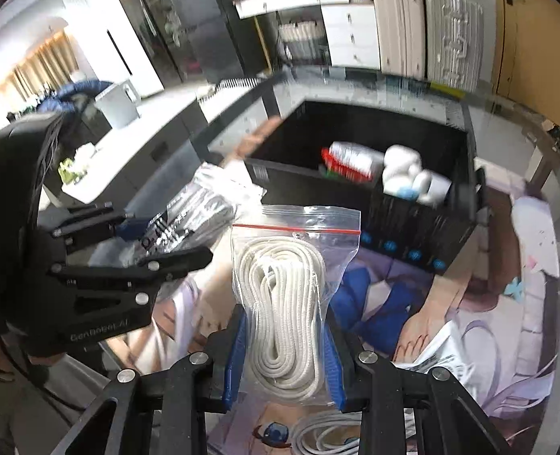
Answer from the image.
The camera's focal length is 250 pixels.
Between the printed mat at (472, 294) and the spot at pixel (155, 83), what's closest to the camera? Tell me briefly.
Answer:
Should be the printed mat at (472, 294).
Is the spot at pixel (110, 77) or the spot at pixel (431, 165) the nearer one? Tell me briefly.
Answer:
The spot at pixel (431, 165).
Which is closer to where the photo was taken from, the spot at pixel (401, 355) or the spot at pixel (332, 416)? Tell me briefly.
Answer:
The closer one is the spot at pixel (332, 416).
